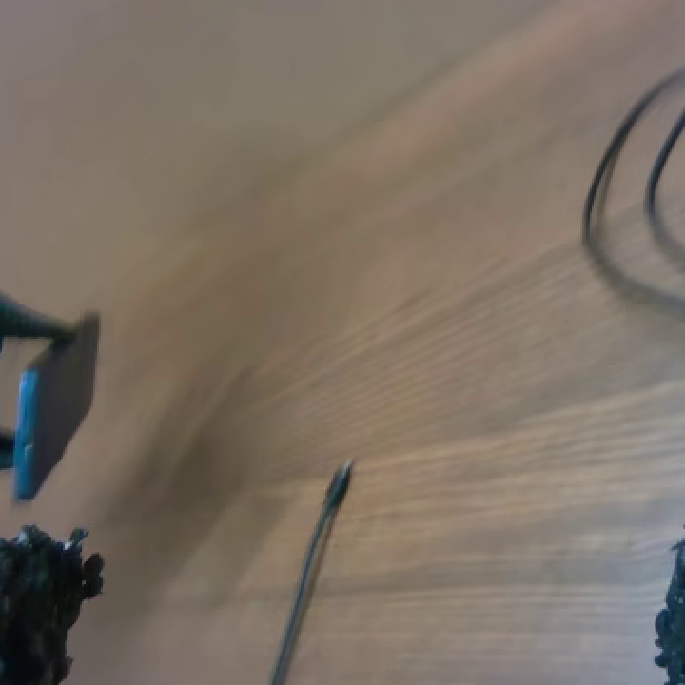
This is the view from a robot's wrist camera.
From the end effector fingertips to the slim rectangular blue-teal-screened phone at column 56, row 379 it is 12.3 inches.
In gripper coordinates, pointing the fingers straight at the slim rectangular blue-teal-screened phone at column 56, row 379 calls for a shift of 7.3 inches to the left and 3.7 inches down.
